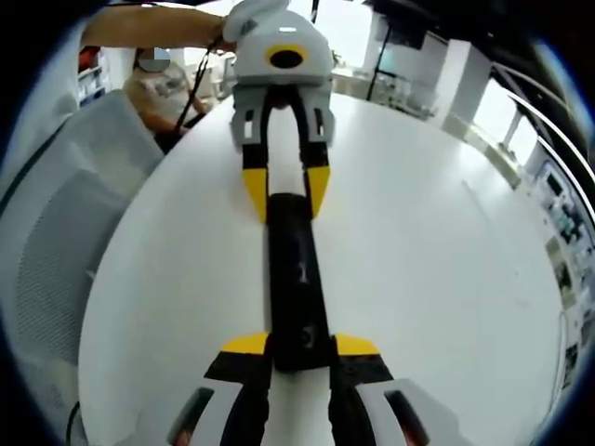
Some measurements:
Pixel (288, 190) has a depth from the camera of 0.215 m.
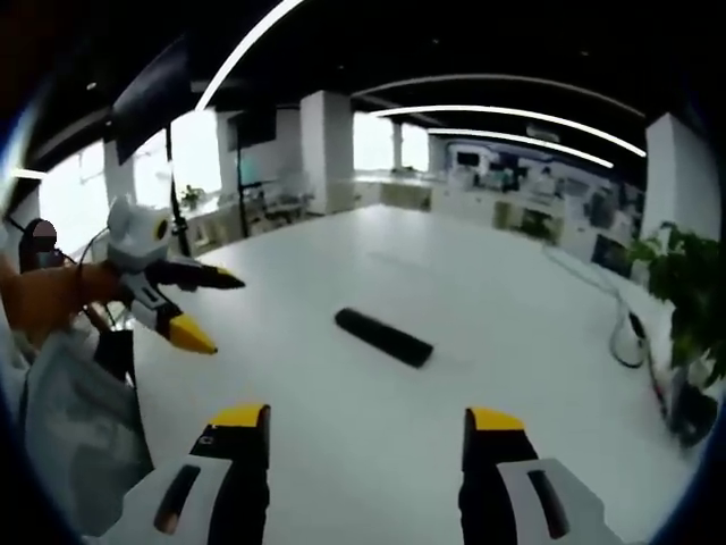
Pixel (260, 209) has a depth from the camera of 2.158 m.
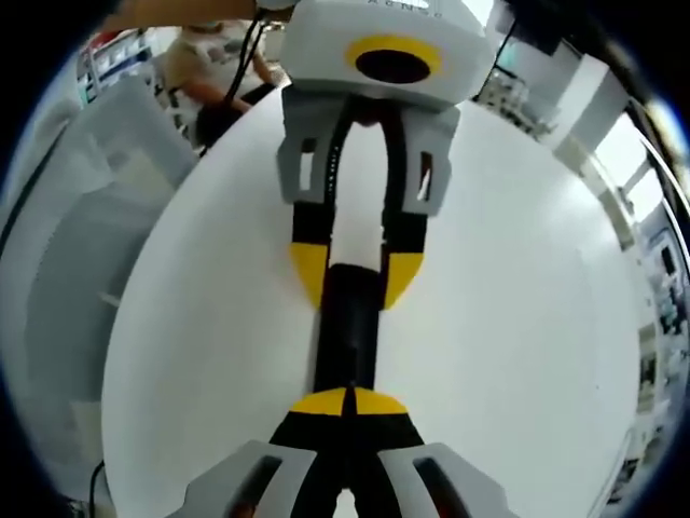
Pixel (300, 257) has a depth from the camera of 0.131 m.
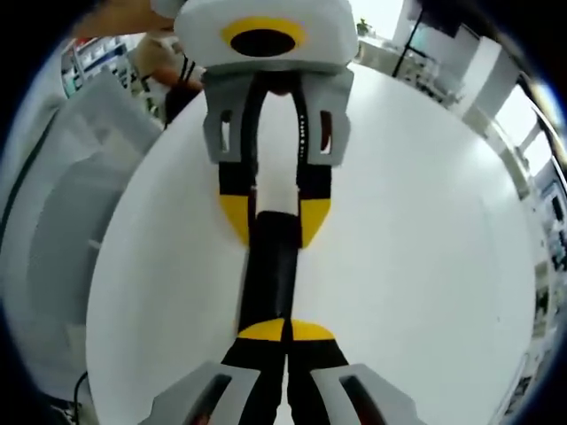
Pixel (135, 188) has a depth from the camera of 0.176 m.
